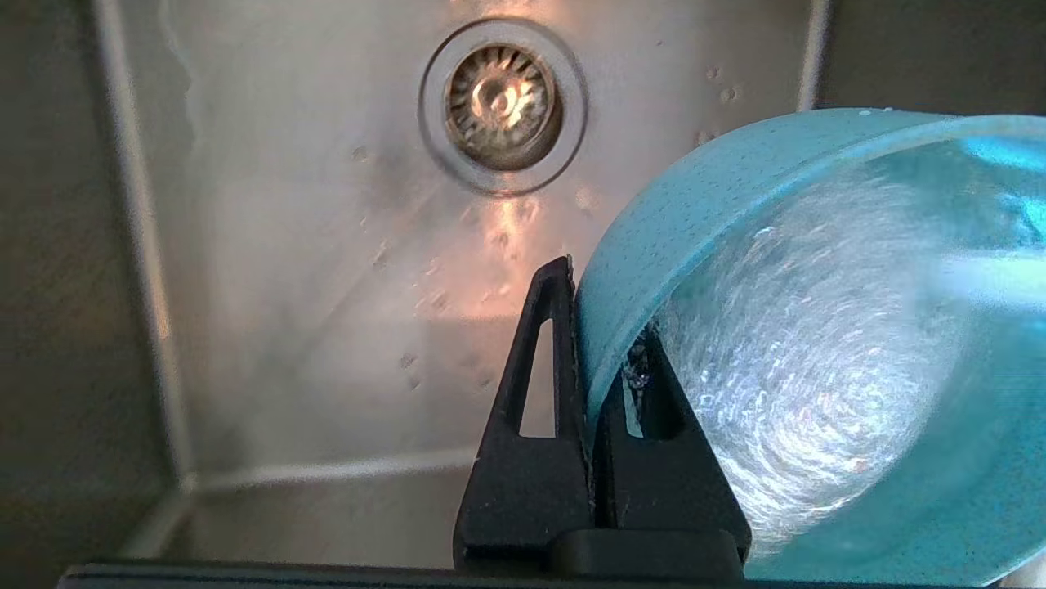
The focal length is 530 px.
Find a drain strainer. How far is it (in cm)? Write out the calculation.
Location: (502, 88)
Opposite edges: (420, 107), (584, 107)
Apparent size = 584 - 420 = 164 px
Actual size: about 11.4 cm
Depth = focal length * actual size / apparent size = 530 * 11.4 / 164 = 36.8 cm
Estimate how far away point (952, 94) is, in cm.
30.4
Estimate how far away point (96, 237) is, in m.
0.282
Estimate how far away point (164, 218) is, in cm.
32.2
